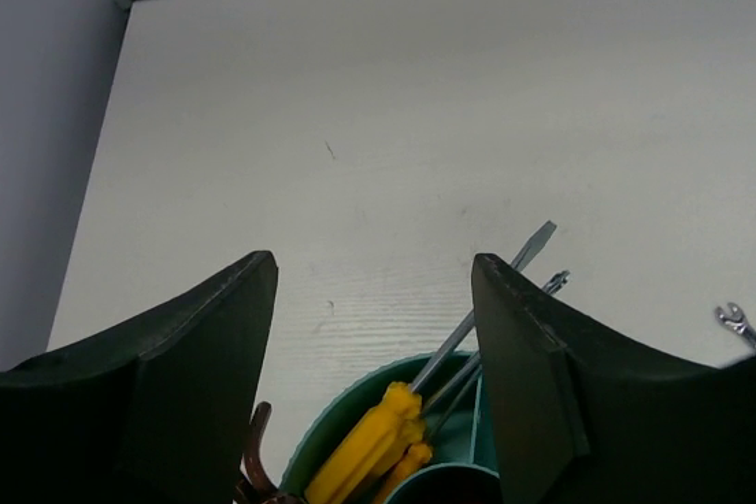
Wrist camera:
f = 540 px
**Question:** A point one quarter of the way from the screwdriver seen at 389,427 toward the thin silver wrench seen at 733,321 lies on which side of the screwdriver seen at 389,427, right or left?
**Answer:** right

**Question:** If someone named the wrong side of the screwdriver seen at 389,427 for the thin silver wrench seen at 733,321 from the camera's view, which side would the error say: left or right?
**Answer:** left

